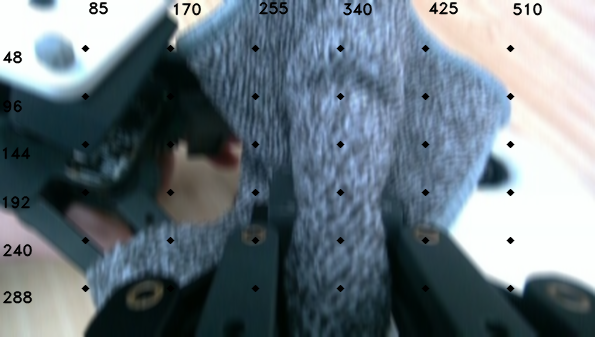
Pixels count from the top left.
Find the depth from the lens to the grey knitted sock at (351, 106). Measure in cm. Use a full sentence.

Measured from the camera, the grey knitted sock at (351, 106) is 7.5 centimetres away.

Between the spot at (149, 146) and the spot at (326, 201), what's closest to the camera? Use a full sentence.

In the comparison between the spot at (149, 146) and the spot at (326, 201), the closer to the camera is the spot at (326, 201).

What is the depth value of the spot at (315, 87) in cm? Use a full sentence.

Measured from the camera, the spot at (315, 87) is 7.8 centimetres away.

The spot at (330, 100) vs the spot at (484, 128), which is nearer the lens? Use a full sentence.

The nearer to the camera, of the spot at (330, 100) and the spot at (484, 128), is the spot at (330, 100).

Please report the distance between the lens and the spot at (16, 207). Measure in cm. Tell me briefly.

The spot at (16, 207) is at a depth of 9.1 centimetres.

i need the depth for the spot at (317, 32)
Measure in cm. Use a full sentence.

In this image, the depth of the spot at (317, 32) is roughly 7.7 centimetres.

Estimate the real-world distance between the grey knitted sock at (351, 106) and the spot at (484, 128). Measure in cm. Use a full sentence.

The vector from the grey knitted sock at (351, 106) to the spot at (484, 128) has a length of 5.4 centimetres.

